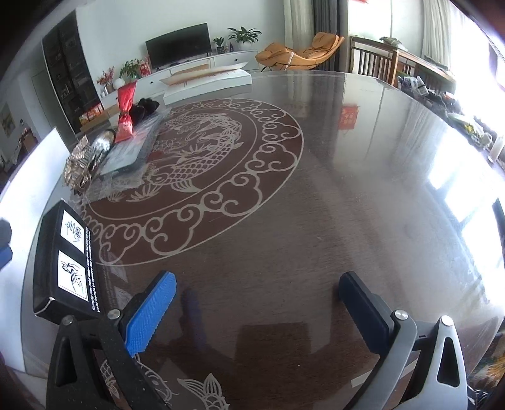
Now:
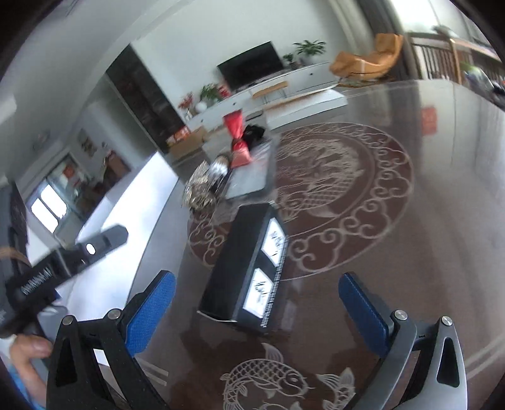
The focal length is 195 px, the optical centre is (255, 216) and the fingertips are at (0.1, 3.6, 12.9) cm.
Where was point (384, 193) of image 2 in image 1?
[261, 166]
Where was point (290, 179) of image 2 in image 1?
[163, 153]
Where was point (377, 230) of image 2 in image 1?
[243, 207]
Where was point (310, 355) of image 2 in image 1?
[166, 355]
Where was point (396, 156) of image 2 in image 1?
[287, 130]
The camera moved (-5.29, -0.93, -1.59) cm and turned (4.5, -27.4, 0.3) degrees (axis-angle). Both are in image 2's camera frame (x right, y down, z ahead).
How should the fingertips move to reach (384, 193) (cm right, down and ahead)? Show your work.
Match in image 1: (261, 166)
Lens distortion: too large to triangulate
Estimated depth: about 18.2 cm
Right of the camera: about 14.5 cm
Down from the camera: about -2.6 cm
Offset = (right, down, depth) - fingertips = (14.5, -2.6, 18.2) - (0.1, 3.6, 12.9) = (14.4, -6.2, 5.3) cm
Between the fingers? no
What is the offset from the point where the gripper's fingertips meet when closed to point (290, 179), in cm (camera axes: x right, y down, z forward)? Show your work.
Match in image 1: (163, 153)
Lens distortion: too large to triangulate
Estimated depth: about 27.4 cm
Right of the camera = (x - centre x) * depth / focal length = (290 - 255) * 27.4 / 195 = 4.9 cm
Down from the camera = (y - centre y) * depth / focal length = (179 - 216) * 27.4 / 195 = -5.2 cm
Offset = (right, down, depth) - fingertips = (4.9, -5.2, 27.4) - (0.1, 3.6, 12.9) = (4.8, -8.8, 14.5) cm
Between the fingers? no
